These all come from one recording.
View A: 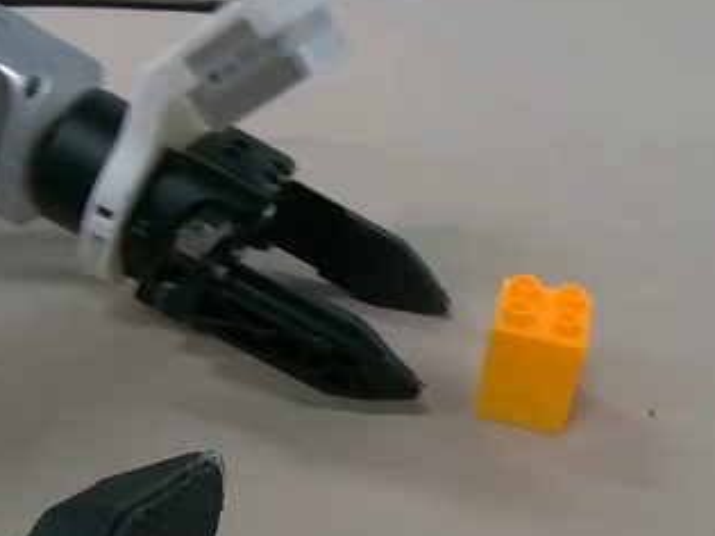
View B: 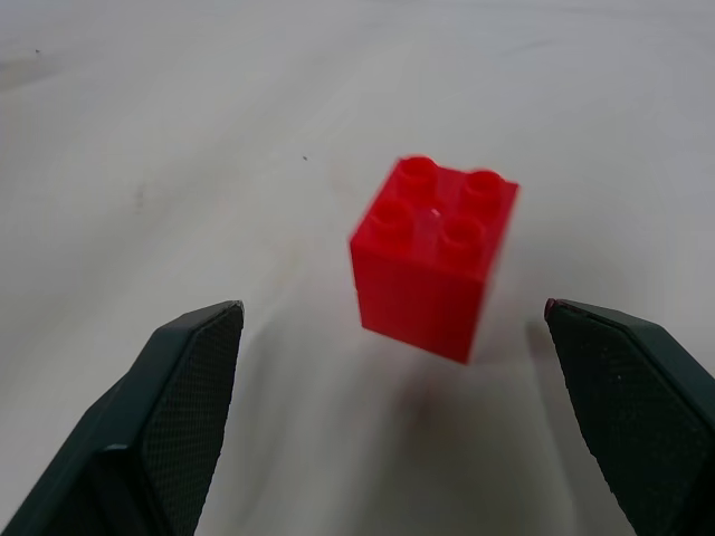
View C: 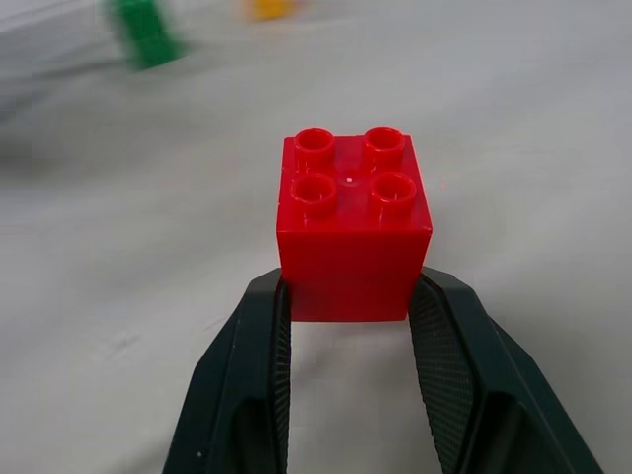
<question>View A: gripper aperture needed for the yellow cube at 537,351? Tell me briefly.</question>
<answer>Somewhere near 3 cm.</answer>
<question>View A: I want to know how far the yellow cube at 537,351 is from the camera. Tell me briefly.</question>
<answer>Somewhere near 28 cm.</answer>
